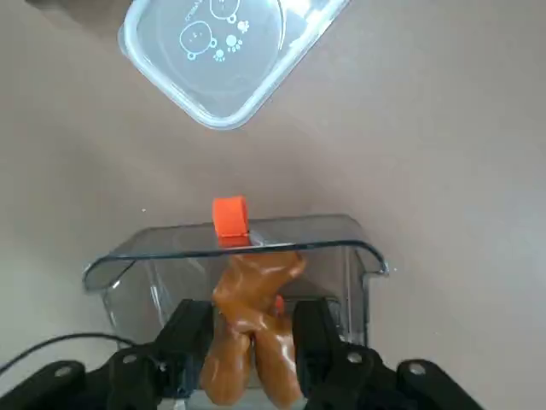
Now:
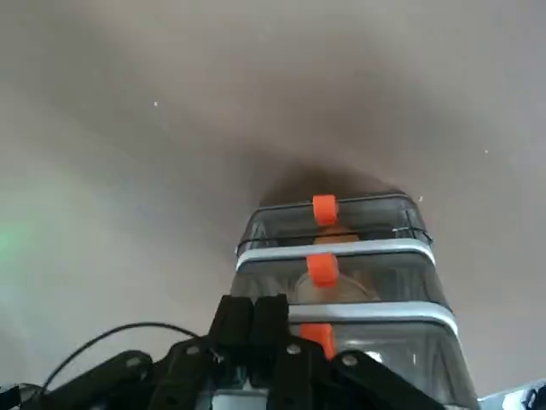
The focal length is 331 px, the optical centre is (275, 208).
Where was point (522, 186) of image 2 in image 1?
[423, 297]
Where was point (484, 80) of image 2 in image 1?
[389, 220]
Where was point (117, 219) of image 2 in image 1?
[82, 305]
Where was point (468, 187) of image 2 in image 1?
[385, 295]
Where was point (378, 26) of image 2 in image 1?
[317, 178]
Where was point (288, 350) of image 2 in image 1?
on the gripper
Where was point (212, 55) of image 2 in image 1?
[196, 181]
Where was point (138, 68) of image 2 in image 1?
[135, 183]
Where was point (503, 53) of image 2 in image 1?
[399, 204]
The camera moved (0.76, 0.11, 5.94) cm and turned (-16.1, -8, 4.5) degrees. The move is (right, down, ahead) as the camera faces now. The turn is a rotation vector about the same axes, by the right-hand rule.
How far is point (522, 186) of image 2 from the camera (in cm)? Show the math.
In image 1: (423, 297)
Lens distortion: small
Corrected for the turn = (423, 297) rotated by (16.1, 8, -4.5) degrees = (480, 191)
Shift in x = 480 - 522 = -42 px
Pixels from centre = 480 - 275 = 205 px
Depth = (focal length × move right - pixels from centre × move ahead) / shift = (331 × 0.76 - 205 × 5.94) / (-42) = (251.56 - 1217.7) / (-42) = -966.14 / (-42) = 23.0 cm
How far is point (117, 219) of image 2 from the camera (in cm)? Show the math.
In image 1: (82, 305)
Lens distortion: small
Corrected for the turn = (82, 305) rotated by (16.1, 8, -4.5) degrees = (150, 218)
Shift in x = 150 - 117 = 33 px
Pixels from centre = 150 - 275 = -125 px
Depth = (focal length × move right - pixels from centre × move ahead) / shift = (331 × 0.76 - (-125) × 5.94) / 33 = (251.56 - (-742.5)) / 33 = 994.06 / 33 = 30.1 cm
